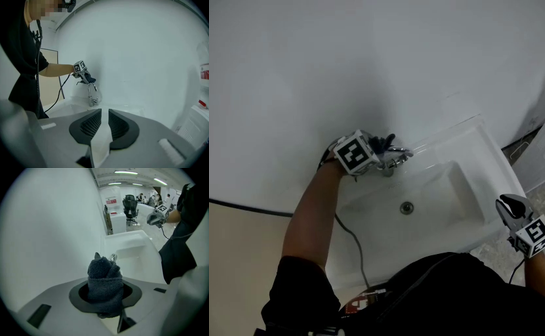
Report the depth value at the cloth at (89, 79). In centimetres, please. 45.8
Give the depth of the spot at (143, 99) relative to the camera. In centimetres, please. 38.3
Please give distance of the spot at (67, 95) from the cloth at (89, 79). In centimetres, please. 74.5
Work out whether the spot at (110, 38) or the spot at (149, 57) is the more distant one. spot at (110, 38)
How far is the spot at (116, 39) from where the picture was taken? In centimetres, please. 41.6
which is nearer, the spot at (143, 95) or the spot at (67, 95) spot at (143, 95)
